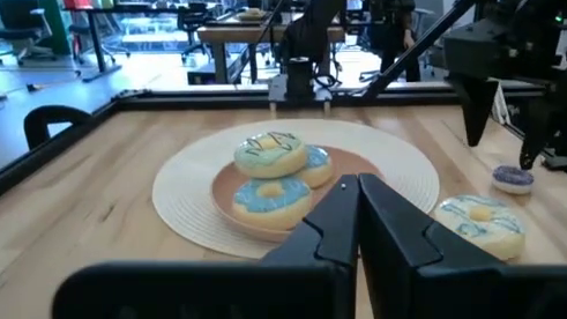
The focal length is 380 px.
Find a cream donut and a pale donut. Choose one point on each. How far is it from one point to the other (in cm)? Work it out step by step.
Cream donut: pixel (270, 156), depth ≈ 40.3 cm
Pale donut: pixel (476, 216), depth ≈ 36.6 cm
Gap in the image plane ≈ 21.4 cm
Depth gap = 40.3 − 36.6 = 3.7 cm
Total distance = √(gap in the image plane² + depth gap²) = √(21.4² + 3.7²) = 21.7 cm
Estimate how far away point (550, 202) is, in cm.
43.7
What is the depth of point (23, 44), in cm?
427.5
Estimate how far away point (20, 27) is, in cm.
414.3
